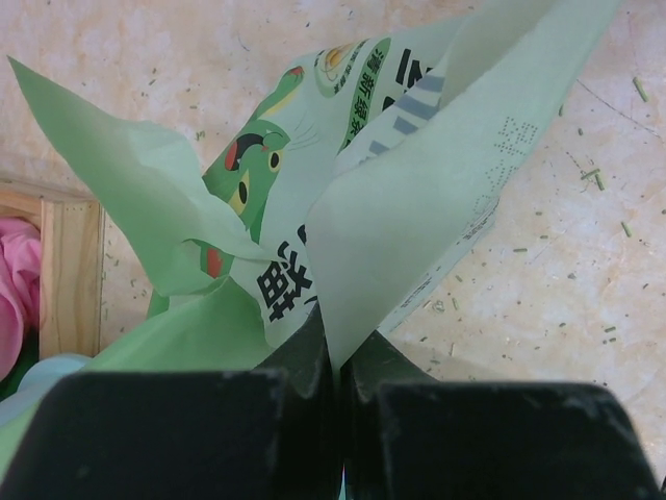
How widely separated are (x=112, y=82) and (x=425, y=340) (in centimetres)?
36.6

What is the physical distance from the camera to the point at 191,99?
1.155 ft

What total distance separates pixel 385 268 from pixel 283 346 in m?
0.031

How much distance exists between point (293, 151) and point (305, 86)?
33 millimetres

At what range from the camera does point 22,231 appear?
1.361ft

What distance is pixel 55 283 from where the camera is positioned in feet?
1.226

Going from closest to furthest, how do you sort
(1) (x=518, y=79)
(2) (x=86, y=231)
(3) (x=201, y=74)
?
(1) (x=518, y=79), (3) (x=201, y=74), (2) (x=86, y=231)

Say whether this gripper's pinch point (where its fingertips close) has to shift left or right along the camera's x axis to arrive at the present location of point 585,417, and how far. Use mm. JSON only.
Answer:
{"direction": "right", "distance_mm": 19}

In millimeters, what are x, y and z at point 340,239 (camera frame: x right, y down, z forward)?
(0, -2, 84)

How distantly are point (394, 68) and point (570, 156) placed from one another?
0.559ft

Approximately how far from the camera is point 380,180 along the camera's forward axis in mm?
79

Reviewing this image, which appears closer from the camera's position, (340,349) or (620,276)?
(340,349)

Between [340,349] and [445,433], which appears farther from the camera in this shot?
[340,349]

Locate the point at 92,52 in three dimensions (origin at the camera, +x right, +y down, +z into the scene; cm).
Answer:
(-23.6, -19.0, 38.5)

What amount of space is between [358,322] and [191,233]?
125 millimetres

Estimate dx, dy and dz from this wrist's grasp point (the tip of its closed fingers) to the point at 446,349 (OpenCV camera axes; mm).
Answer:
(80, 54, 152)

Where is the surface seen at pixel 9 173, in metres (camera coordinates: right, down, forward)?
(-0.367, -0.086, 0.449)

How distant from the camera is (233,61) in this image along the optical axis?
0.333 m

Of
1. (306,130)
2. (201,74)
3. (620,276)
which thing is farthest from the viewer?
(201,74)

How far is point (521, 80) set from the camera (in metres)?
0.075

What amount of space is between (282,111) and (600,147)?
0.649ft

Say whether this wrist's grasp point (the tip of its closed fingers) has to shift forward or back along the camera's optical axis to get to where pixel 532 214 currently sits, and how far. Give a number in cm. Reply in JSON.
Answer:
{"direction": "forward", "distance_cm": 12.1}

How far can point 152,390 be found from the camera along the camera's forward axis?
3.4 cm

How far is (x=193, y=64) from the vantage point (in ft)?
1.138

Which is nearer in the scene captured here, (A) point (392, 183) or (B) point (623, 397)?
(A) point (392, 183)

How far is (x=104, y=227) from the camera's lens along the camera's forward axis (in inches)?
16.06

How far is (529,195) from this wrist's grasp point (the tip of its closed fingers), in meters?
0.183
